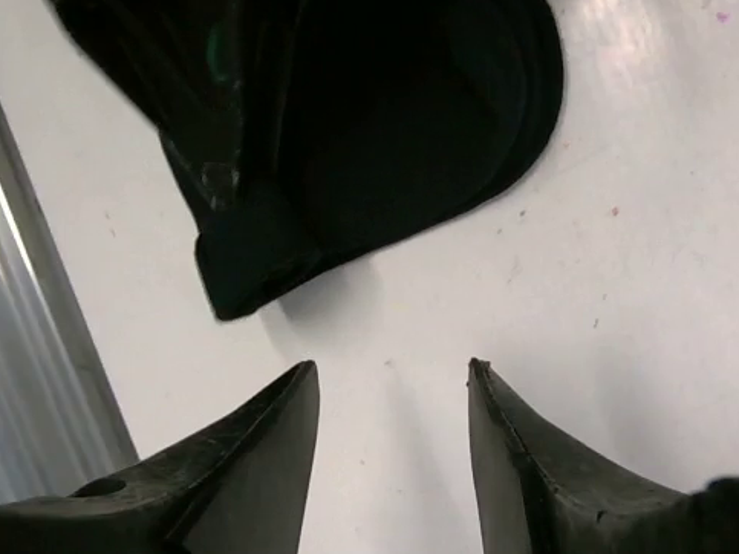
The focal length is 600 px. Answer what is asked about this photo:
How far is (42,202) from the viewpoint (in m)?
0.286

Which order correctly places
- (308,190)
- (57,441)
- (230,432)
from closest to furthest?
1. (230,432)
2. (308,190)
3. (57,441)

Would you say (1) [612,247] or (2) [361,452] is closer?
(1) [612,247]

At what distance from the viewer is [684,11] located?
187 millimetres

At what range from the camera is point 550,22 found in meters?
0.201

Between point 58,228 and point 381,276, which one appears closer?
point 381,276

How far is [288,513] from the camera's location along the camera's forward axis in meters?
0.117

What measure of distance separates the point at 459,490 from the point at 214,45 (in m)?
0.182

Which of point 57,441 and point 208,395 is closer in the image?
point 208,395

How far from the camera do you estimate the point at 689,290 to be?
197mm

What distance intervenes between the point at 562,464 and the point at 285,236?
5.60 inches

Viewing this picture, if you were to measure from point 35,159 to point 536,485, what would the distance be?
0.283m

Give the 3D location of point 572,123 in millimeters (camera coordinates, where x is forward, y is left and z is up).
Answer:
(203, -70, 53)

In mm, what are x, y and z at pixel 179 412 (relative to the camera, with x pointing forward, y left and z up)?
(277, 86, -62)

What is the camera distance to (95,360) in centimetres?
29.2

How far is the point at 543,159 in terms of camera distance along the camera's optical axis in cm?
20.8

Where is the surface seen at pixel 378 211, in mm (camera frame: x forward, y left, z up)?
(227, -4, 24)

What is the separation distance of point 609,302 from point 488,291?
0.141ft

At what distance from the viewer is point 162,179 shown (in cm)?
26.3

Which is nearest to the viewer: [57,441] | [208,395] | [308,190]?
[308,190]

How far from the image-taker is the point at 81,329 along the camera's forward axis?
29.1 cm

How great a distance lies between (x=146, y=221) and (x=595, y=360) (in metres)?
0.195

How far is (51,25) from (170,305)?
0.427 ft
